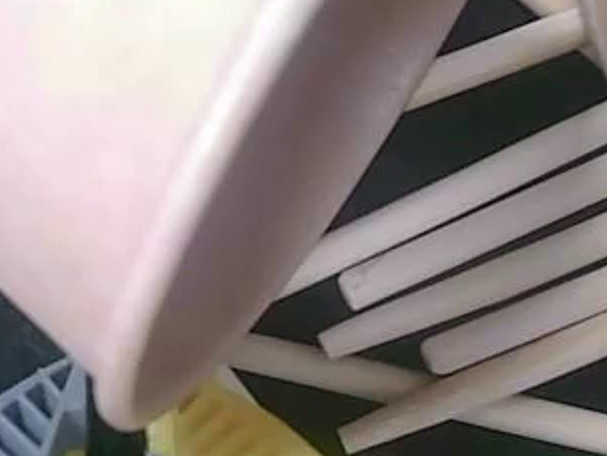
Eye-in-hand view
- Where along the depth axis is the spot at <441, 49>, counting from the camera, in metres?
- 0.141 metres
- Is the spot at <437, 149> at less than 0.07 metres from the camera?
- no
